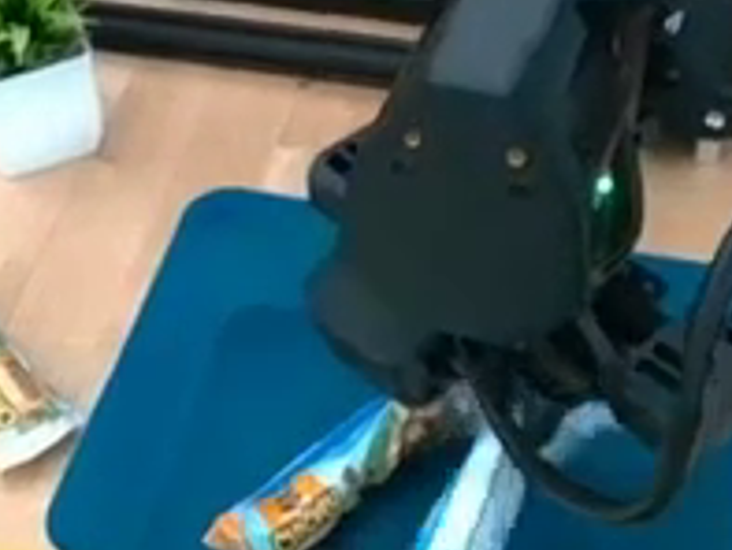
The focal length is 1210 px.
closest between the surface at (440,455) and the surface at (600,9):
surface at (600,9)
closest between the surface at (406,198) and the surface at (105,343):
surface at (406,198)
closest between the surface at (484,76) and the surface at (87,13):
surface at (484,76)
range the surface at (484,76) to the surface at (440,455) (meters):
0.268
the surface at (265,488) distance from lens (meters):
0.498
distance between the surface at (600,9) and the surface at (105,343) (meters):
0.335
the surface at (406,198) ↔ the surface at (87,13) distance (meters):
0.453
